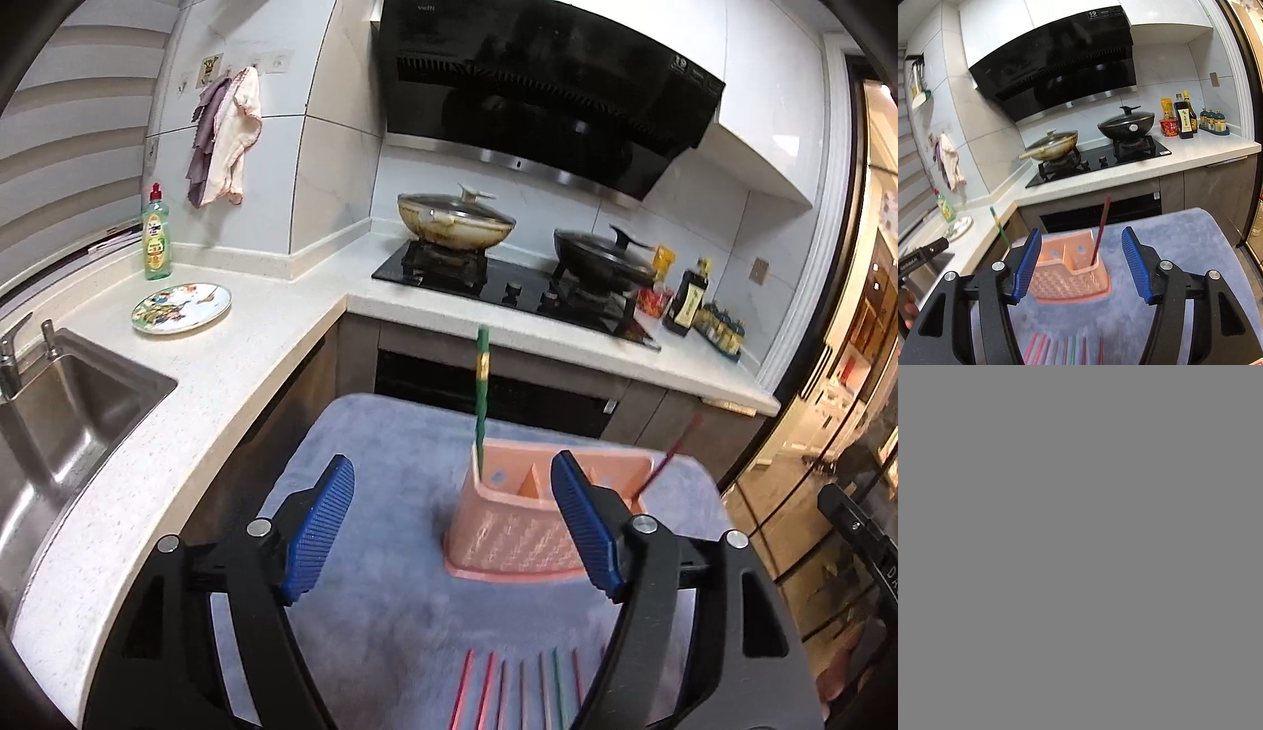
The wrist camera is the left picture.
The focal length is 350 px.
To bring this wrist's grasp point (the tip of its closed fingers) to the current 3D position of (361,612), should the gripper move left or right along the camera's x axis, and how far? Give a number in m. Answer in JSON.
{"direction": "left", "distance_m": 0.084}

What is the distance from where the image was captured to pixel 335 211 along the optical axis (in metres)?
0.827

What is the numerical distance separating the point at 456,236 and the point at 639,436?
71.5 cm

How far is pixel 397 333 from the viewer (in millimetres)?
727

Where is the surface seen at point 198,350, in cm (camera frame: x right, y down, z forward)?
(-37.3, -2.0, 41.2)

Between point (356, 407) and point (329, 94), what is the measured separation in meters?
0.657

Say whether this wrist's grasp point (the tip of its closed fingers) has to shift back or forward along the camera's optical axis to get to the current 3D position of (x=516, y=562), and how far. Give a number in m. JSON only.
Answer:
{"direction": "forward", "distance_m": 0.162}

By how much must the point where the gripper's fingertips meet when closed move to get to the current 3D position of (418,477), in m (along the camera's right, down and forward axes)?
(-0.039, 0.108, 0.285)

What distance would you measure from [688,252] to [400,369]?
1.204 meters

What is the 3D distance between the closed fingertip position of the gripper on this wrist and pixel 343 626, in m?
0.252

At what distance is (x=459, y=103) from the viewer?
0.804 metres

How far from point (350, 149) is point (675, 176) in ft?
3.737

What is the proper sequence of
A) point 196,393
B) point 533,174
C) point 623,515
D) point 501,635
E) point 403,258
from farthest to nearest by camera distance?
point 533,174 → point 403,258 → point 196,393 → point 501,635 → point 623,515

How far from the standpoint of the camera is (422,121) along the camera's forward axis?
0.875 m

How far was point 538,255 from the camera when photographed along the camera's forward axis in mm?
1174

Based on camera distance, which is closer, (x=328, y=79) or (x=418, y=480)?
(x=418, y=480)

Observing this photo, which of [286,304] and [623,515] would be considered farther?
[286,304]

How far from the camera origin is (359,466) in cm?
41.2

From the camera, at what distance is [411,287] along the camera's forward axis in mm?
771

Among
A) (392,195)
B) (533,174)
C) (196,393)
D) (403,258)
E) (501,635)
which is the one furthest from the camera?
(392,195)

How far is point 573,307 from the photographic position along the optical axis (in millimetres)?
881

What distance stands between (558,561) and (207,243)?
909 mm

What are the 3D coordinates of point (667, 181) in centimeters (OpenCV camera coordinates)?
(81.0, -68.2, 96.4)

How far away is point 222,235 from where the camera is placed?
0.628 m

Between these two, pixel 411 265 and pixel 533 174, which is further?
pixel 533 174

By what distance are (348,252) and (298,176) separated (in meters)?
0.340

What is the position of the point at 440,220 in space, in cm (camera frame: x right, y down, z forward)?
(-2.1, -32.5, 73.5)
